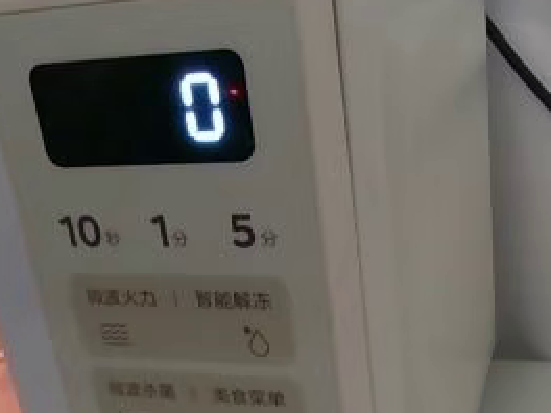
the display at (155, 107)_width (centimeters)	2.3
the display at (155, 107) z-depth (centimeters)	18.0
